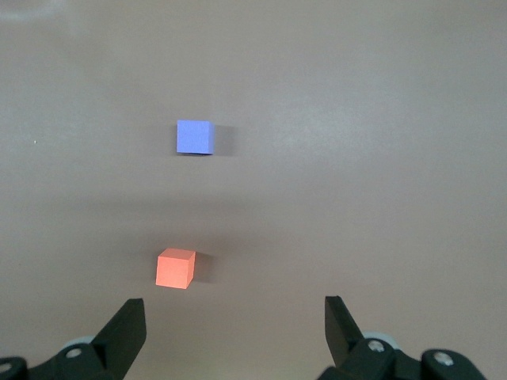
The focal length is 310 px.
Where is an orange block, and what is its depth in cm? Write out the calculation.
Pixel: (175, 264)
Endpoints: (173, 286), (177, 249)
Size in the image = √((177 - 173)² + (286 - 249)²) = 37 px
Real size ≈ 7.5 cm
Distance from the camera = focal length × real size / size in the image = 310 × 7.5 / 37 = 62.8 cm
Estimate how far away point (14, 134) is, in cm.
64.7
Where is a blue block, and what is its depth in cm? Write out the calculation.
Pixel: (196, 134)
Endpoints: (177, 137), (214, 137)
Size in the image = 214 - 177 = 37 px
Real size ≈ 6.9 cm
Distance from the camera = focal length × real size / size in the image = 310 × 6.9 / 37 = 57.8 cm
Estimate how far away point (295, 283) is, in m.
0.66
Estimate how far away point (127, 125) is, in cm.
63.5
